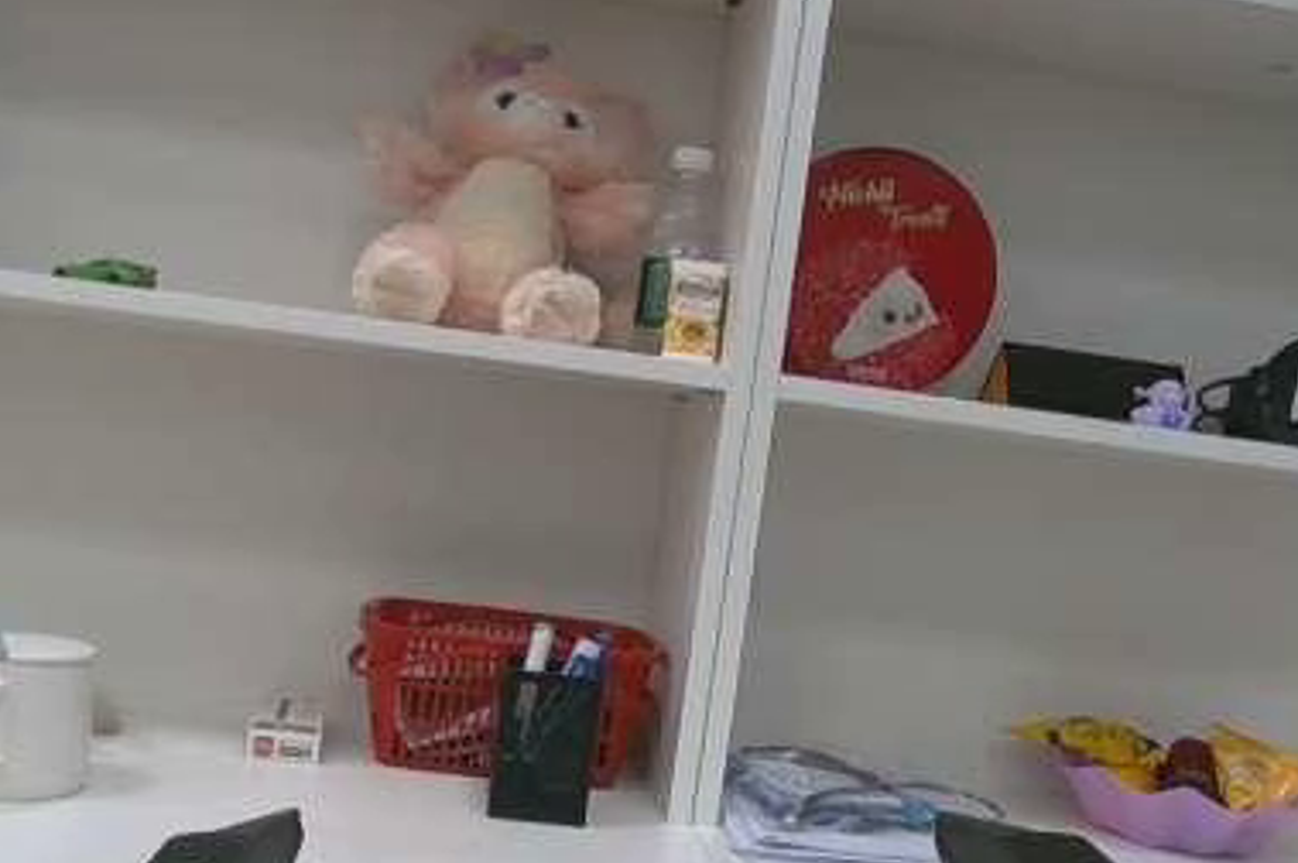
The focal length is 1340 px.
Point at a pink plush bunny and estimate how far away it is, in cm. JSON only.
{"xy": [522, 186], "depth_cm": 108.7}
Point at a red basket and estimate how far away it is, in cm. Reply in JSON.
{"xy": [429, 659], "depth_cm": 105.1}
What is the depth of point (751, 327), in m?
0.991
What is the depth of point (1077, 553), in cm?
126.8
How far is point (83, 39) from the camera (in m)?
1.169
